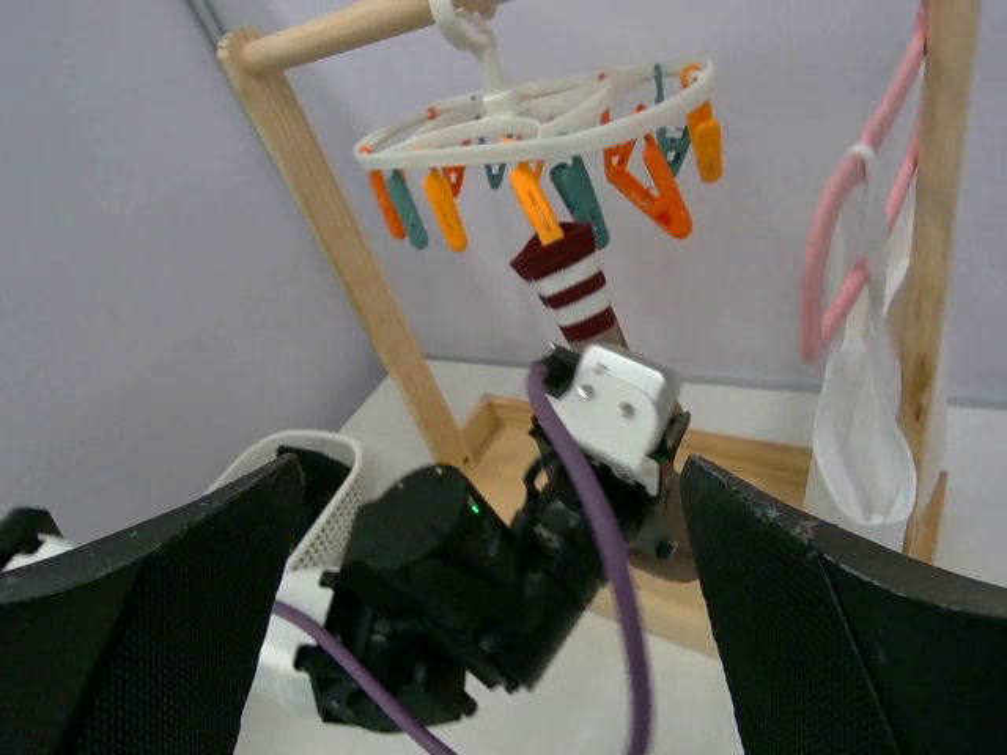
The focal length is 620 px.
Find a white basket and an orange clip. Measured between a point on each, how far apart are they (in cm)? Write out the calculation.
White basket: pixel (323, 546), depth ≈ 77.7 cm
Orange clip: pixel (438, 189), depth ≈ 43.9 cm
Difference in the image plane ≈ 39.0 cm
Depth difference = 77.7 - 43.9 = 33.8 cm
Total distance = √(difference in the image plane² + depth difference²) = √(39.0² + 33.8²) = 51.6 cm
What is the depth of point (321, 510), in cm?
83.0
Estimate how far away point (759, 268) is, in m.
0.749
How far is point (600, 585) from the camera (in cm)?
31.9
